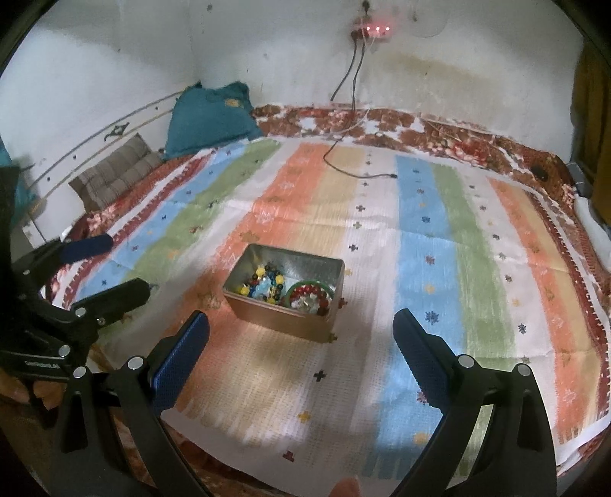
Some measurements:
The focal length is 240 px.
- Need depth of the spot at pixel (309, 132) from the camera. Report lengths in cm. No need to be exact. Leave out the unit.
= 83
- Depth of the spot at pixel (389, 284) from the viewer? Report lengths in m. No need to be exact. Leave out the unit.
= 0.35
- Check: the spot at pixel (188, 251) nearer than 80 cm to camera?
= Yes.
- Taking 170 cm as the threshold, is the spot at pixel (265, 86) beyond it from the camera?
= No.
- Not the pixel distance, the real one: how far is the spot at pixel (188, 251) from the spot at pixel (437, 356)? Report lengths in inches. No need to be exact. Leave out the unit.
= 17
